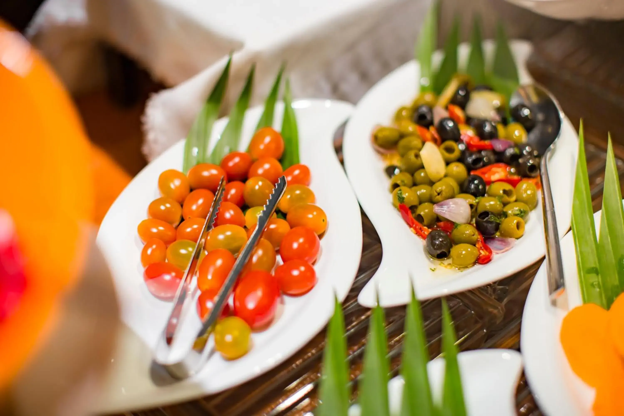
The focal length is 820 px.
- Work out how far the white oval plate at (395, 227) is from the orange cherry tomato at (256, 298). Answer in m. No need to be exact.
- 0.17m
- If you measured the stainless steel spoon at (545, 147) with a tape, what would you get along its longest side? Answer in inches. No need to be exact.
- 9in
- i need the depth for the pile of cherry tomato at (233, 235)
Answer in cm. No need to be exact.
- 76cm
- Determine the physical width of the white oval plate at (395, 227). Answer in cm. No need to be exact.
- 27cm
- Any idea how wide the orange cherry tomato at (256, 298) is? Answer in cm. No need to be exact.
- 4cm
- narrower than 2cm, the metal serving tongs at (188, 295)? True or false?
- false
